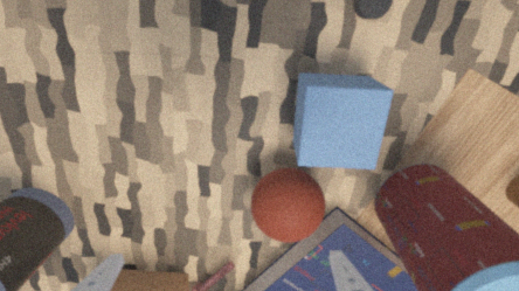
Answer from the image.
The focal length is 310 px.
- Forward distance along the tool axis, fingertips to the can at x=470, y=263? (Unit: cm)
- around 2.2 cm
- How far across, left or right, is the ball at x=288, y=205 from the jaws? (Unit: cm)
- right by 3.2 cm
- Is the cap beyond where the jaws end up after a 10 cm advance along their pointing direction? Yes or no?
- yes
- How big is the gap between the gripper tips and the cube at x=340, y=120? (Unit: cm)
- around 10.9 cm
